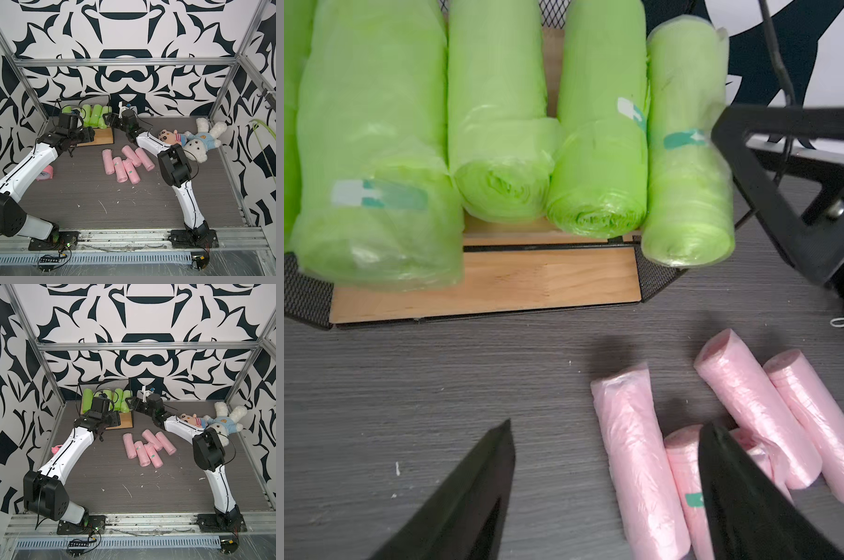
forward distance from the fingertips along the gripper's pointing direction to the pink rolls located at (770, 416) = 6 in
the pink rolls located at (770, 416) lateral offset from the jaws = 6 in right
